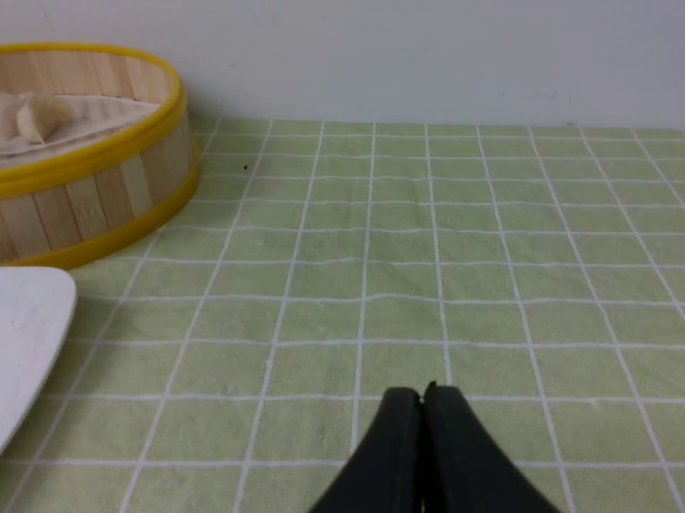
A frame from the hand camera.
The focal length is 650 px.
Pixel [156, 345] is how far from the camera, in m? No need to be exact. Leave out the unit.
0.37

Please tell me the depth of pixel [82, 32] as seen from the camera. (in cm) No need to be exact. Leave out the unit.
59

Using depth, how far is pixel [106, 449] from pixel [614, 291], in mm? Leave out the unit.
296

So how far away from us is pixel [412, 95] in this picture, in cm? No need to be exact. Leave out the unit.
60

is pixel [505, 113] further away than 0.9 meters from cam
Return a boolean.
false

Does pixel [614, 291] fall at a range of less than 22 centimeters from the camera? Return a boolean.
false

